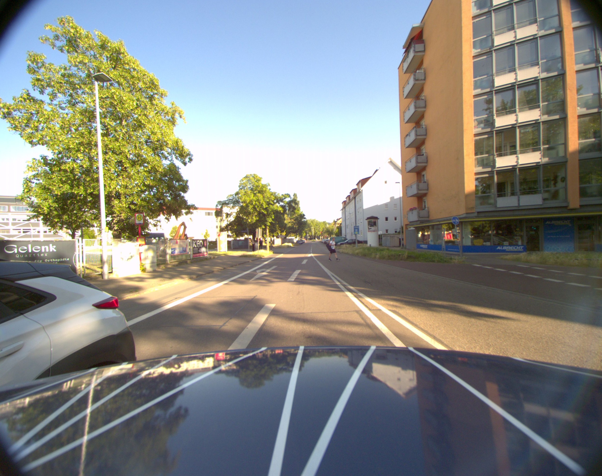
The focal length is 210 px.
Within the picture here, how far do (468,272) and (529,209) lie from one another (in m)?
9.12

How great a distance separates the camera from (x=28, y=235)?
64.1 metres

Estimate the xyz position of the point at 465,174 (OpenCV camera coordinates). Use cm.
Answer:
(1175, -470, 1522)

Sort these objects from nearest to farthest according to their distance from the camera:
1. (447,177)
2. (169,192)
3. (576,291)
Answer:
(576,291), (169,192), (447,177)

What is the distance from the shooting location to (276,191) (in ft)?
81.3

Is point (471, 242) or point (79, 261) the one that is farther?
point (471, 242)

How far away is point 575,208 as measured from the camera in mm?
13025

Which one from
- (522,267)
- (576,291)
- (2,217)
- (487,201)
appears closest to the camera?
(576,291)

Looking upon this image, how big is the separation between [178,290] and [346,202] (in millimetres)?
73035

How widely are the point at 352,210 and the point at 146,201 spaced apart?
55.2 meters

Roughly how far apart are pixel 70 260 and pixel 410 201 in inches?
1108

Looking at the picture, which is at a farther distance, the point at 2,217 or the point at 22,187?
the point at 2,217

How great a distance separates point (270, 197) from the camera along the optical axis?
24508mm

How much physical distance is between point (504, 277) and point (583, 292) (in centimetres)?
241

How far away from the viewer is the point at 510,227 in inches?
776

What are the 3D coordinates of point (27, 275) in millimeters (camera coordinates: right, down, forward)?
(-9208, 1167, 7082)

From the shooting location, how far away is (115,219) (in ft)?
43.2

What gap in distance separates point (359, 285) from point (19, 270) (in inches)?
448

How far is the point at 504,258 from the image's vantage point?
525 inches

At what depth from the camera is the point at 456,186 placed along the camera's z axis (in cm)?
1708

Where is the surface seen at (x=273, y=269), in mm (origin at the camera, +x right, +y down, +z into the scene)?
(-1743, 1735, 12638)

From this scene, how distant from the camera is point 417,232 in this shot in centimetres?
2344

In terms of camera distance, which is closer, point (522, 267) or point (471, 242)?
point (522, 267)
